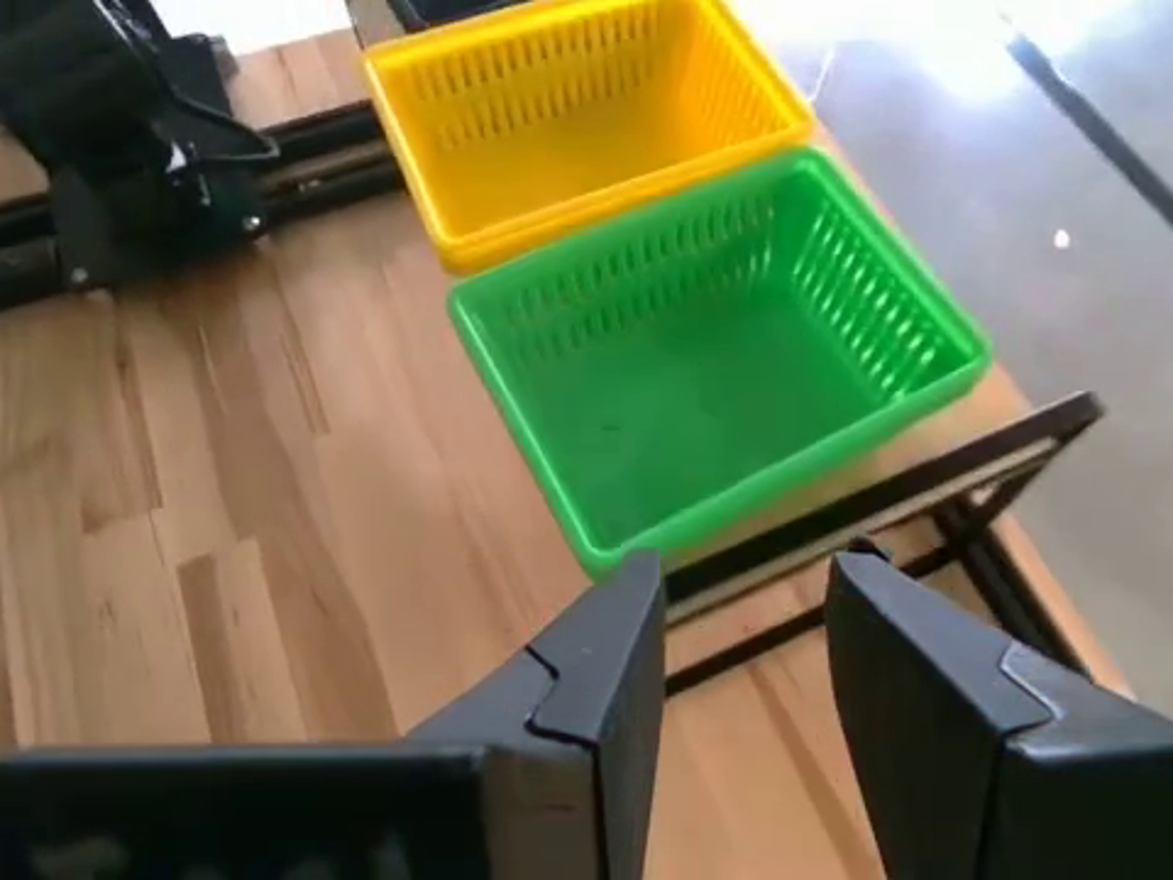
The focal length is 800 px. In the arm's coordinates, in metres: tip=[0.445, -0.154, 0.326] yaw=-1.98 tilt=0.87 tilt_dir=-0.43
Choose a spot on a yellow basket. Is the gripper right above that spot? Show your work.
Yellow basket: pixel (570, 106)
Going straight down, the gripper lands at: (683, 798)
Error right in the picture ~ -0.060 m
Error up in the picture ~ 0.288 m
Picture right, in the arm's axes = (cos(yaw), sin(yaw)) = (cos(-1.98), sin(-1.98)) = (-0.398, -0.917)
Picture up, in the arm's axes = (-sin(yaw), cos(yaw)) = (0.917, -0.398)
Move = error right * picture right + error up * picture up = -0.060 * (-0.398, -0.917) + 0.288 * (0.917, -0.398) = (0.288, -0.060) m
Goal = tip + move = (0.445, -0.154) + (0.288, -0.060) = (0.733, -0.214) m
Distance to move = sqrt(0.288**2 + (-0.060)**2) = 0.294 m
Lined up (within 0.02 m)? 0.294 >= 0.02, so no
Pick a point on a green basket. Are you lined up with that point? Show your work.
Green basket: pixel (727, 338)
Going straight down, the gripper lands at: (683, 798)
Error right in the picture ~ 0.013 m
Error up in the picture ~ 0.163 m
Picture right, in the arm's axes = (cos(yaw), sin(yaw)) = (cos(-1.98), sin(-1.98)) = (-0.398, -0.917)
Picture up, in the arm's axes = (-sin(yaw), cos(yaw)) = (0.917, -0.398)
Move = error right * picture right + error up * picture up = 0.013 * (-0.398, -0.917) + 0.163 * (0.917, -0.398) = (0.144, -0.077) m
Goal = tip + move = (0.445, -0.154) + (0.144, -0.077) = (0.589, -0.231) m
Distance to move = sqrt(0.144**2 + (-0.077)**2) = 0.163 m
Lined up (within 0.02 m)? 0.163 >= 0.02, so no
